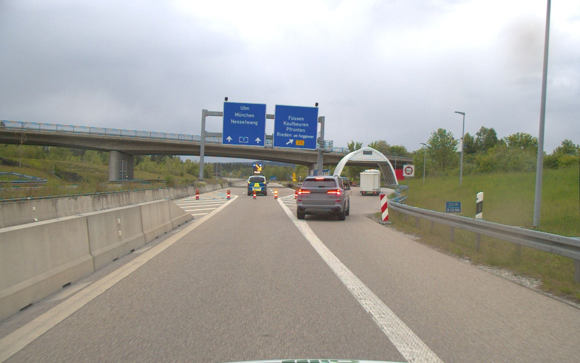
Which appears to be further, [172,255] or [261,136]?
[261,136]

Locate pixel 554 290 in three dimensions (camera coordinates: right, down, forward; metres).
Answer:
(3.85, 1.58, 7.24)

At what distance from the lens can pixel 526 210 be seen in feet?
64.2

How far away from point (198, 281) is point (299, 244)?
194 inches

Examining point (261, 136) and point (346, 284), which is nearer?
point (346, 284)

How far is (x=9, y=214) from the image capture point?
12.8 m

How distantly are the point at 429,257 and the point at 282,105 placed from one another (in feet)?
168

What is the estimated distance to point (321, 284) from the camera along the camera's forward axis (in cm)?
731

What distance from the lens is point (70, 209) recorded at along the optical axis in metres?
16.8

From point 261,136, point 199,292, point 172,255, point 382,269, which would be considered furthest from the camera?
point 261,136

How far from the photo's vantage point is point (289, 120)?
60129mm

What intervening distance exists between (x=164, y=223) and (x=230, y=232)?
1946 millimetres

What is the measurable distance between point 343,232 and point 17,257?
10645mm

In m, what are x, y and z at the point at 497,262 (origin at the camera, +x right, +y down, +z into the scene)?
(3.92, 1.54, 9.46)

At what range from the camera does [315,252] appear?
10665 mm

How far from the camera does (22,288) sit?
5610 millimetres

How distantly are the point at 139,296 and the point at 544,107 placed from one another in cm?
1434

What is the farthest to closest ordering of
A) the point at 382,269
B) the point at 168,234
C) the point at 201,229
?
the point at 201,229 → the point at 168,234 → the point at 382,269

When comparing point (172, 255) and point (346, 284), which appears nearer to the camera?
point (346, 284)

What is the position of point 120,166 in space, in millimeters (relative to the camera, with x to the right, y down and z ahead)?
(-28405, -1874, 79488)

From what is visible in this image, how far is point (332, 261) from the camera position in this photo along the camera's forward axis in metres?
9.50

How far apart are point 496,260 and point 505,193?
19653mm

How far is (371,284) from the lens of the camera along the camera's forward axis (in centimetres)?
739
